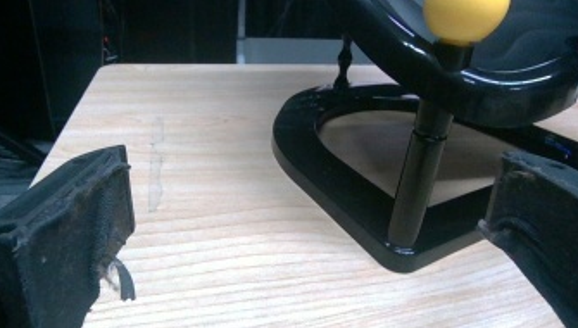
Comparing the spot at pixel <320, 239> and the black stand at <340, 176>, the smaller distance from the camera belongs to the spot at pixel <320, 239>.
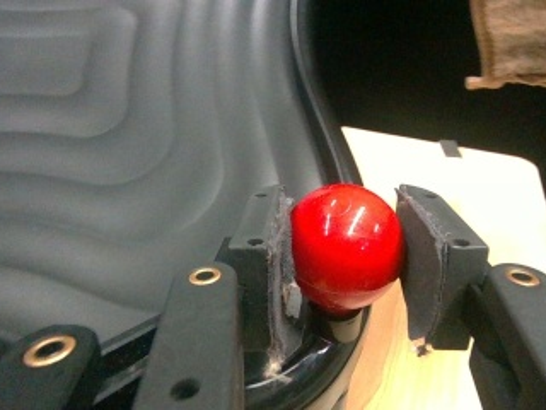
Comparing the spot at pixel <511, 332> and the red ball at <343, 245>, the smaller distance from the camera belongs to the spot at pixel <511, 332>.
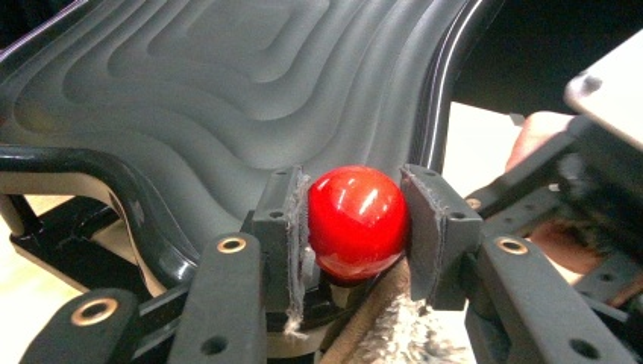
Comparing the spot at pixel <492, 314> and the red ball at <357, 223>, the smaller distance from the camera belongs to the spot at pixel <492, 314>.
